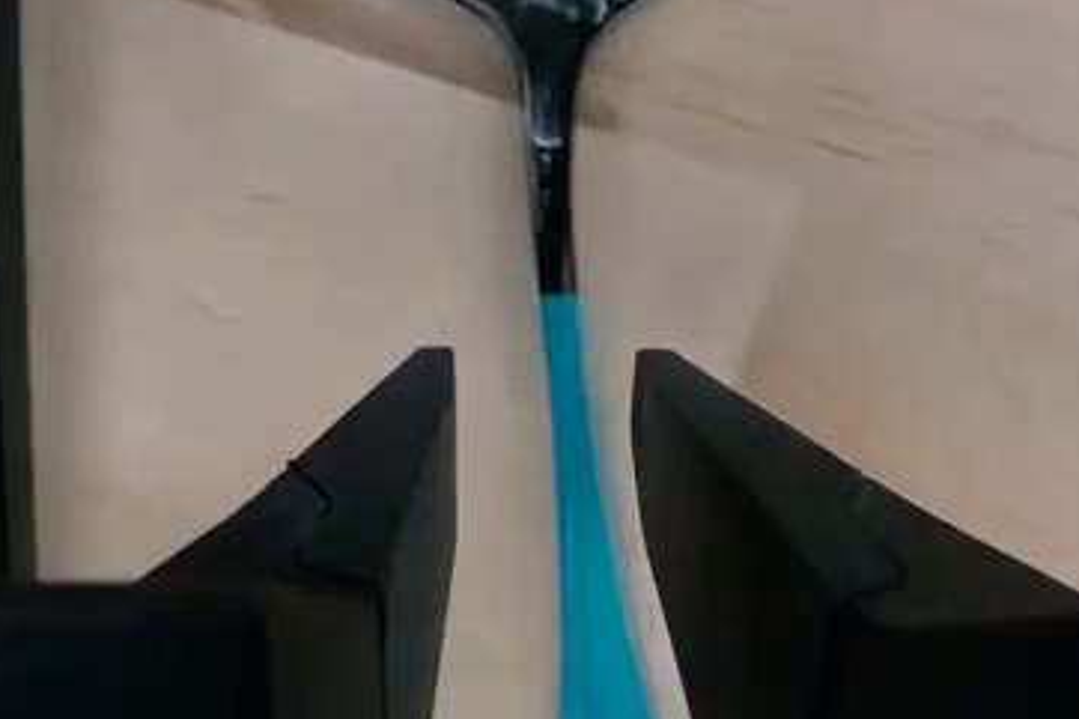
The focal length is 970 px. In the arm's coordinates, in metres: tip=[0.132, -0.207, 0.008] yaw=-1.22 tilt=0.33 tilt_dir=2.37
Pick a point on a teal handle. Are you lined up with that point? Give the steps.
Teal handle: pixel (618, 699)
Spot straight below the gripper: (586, 301)
Gap right in the picture ≈ 0.009 m
Gap up in the picture ≈ -0.074 m
Picture right, in the arm's axes = (cos(yaw), sin(yaw)) = (cos(-1.22), sin(-1.22)) = (0.344, -0.939)
Picture up, in the arm's axes = (-sin(yaw), cos(yaw)) = (0.939, 0.344)
Move = gap right * picture right + gap up * picture up = 0.009 * (0.344, -0.939) + (-0.074) * (0.939, 0.344) = (-0.066, -0.034) m
Goal = tip + move = (0.132, -0.207) + (-0.066, -0.034) = (0.066, -0.241) m
Length of the move = sqrt((-0.066)^2 + (-0.034)^2) = 0.074 m
Lined up (within 0.02 m)? 0.074 >= 0.02, so no
